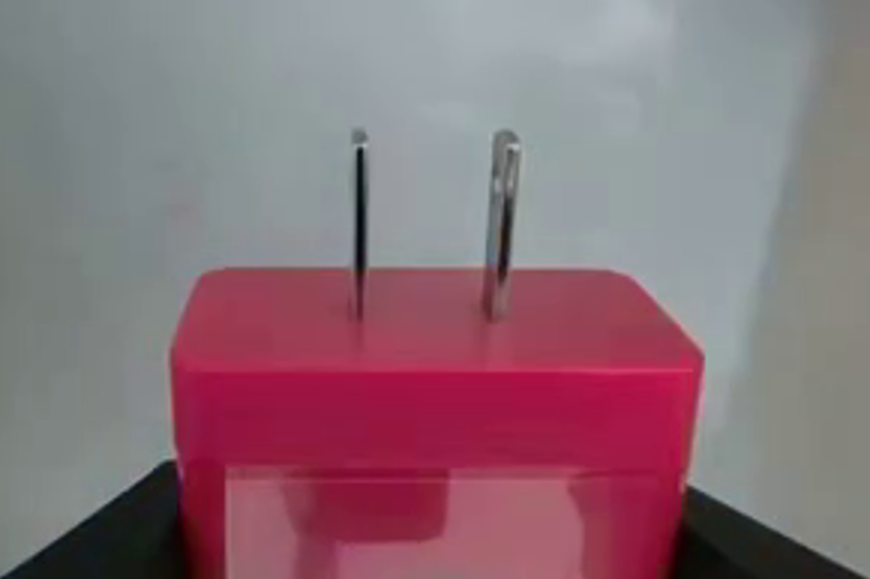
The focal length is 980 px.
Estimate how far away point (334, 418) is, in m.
0.080
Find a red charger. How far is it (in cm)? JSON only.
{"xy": [436, 439], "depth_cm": 8.0}
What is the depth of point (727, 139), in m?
0.143
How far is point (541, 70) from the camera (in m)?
0.140
